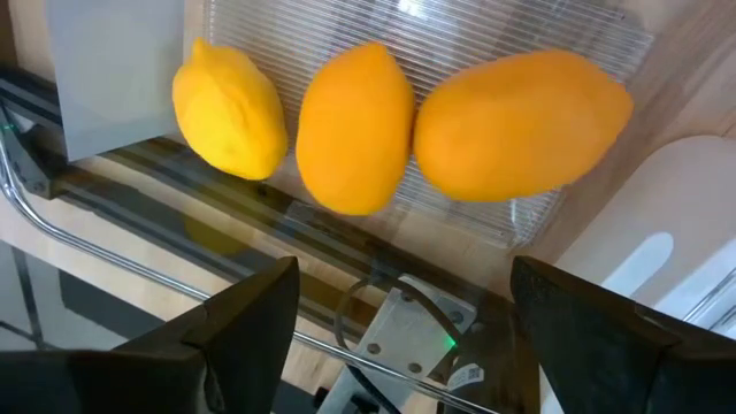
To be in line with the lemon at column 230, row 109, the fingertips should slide 75 millimetres to the left.
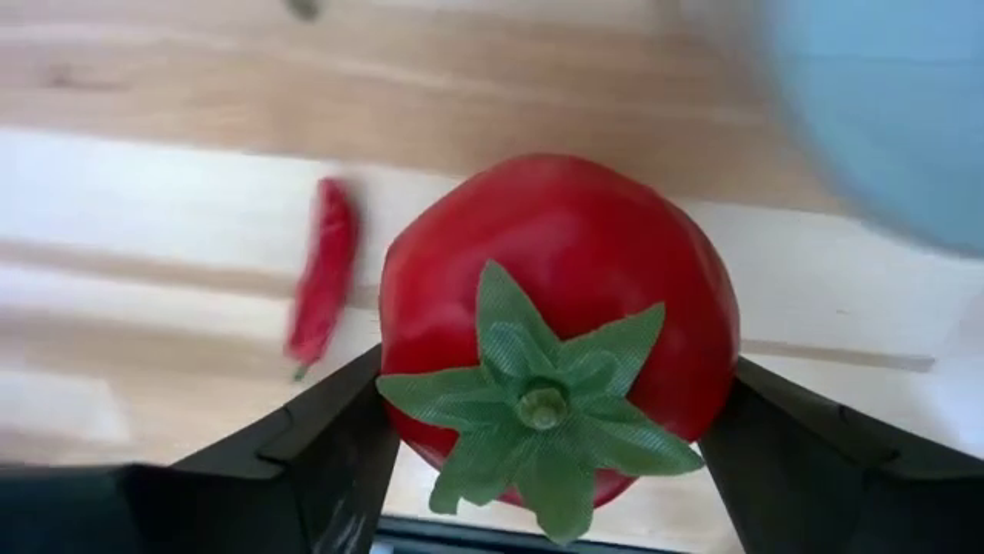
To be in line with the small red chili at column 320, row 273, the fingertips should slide 59 millimetres to the left.
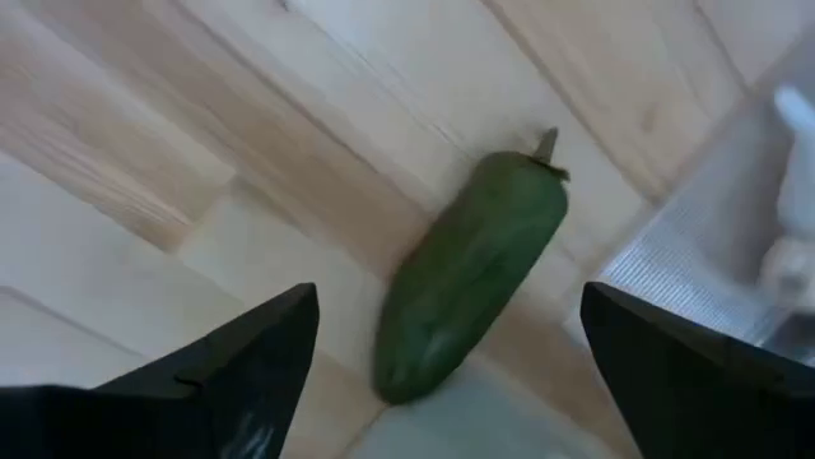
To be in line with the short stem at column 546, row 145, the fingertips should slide 48 millimetres to the right.
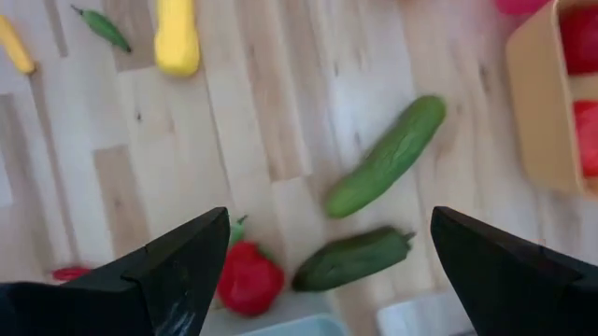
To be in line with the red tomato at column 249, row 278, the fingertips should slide 59 millimetres to the left.
